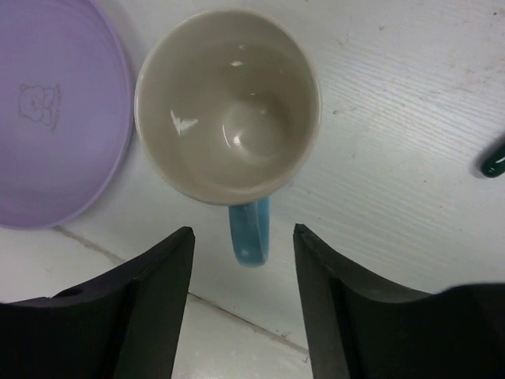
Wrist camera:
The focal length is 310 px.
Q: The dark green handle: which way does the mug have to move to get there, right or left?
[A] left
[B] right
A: [B]
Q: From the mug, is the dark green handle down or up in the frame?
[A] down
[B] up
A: [A]
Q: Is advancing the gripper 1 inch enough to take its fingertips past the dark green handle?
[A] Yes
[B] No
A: [B]
